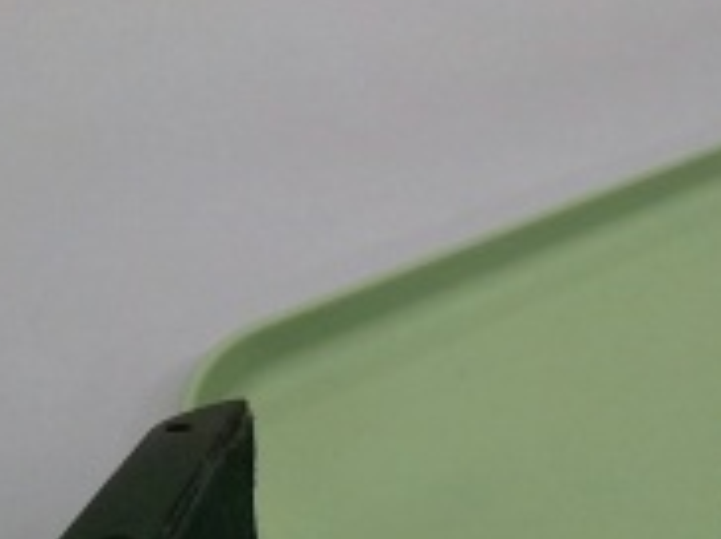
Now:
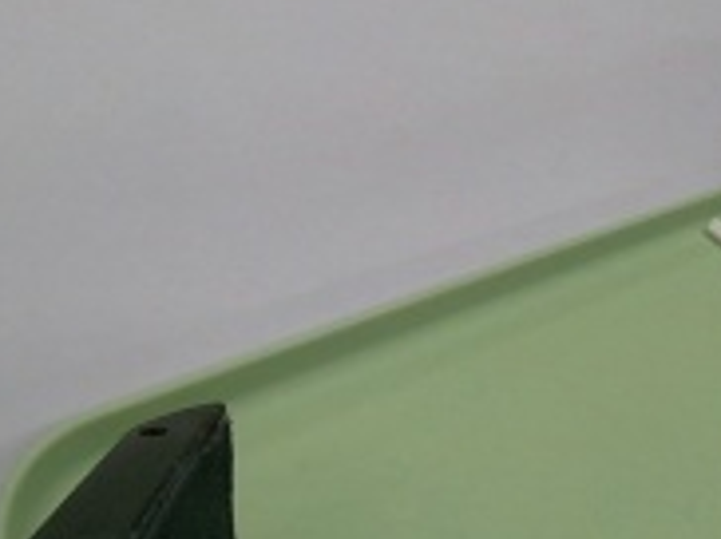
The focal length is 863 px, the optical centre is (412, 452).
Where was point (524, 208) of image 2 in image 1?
[643, 135]
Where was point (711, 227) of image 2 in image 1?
out of view
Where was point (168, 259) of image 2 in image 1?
[301, 203]
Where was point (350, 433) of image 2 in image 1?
[496, 344]
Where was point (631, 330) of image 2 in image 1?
out of view
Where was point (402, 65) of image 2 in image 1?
[503, 19]
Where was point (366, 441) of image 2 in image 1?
[512, 350]
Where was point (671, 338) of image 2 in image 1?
out of view
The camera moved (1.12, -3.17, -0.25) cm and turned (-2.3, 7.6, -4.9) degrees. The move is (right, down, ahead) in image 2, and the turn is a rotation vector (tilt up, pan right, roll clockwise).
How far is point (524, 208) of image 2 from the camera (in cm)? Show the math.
Same point in image 1: (643, 135)
Lens distortion: small
With the camera's turn undone = (643, 135) rotated by (2.3, -7.6, 4.9) degrees = (554, 121)
Shift in y = 121 - 208 = -87 px
Pixels from centre = 121 - 452 = -331 px
Depth = (focal length * move down - pixels from centre * move ahead) / shift = (863 * (-3.17) - (-331) * (-0.25)) / (-87) = (-2735.71 - 82.75) / (-87) = -2818.46 / (-87) = 32.4 cm
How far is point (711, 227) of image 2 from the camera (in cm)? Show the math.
Same point in image 1: out of view, so can't triangulate
Estimated depth ≈ 34.3 cm
